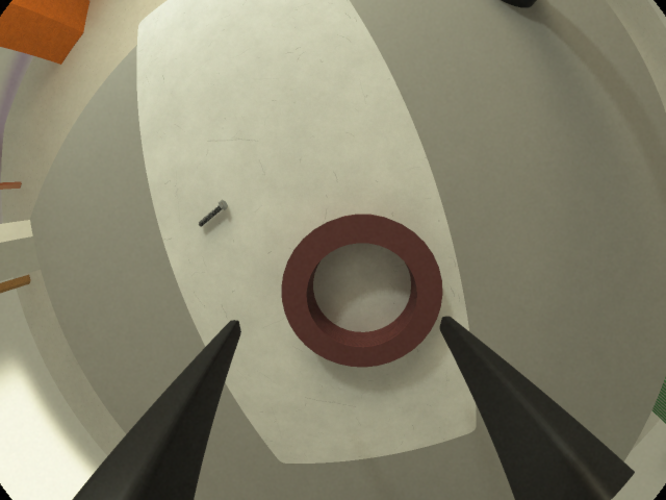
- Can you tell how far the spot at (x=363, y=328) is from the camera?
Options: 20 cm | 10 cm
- 20 cm
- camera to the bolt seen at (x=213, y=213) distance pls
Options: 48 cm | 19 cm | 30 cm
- 19 cm
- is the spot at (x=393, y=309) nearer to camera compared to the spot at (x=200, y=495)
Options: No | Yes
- Yes
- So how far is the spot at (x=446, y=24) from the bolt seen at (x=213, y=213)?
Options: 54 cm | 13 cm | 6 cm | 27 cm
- 27 cm
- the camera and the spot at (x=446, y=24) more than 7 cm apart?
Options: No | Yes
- Yes
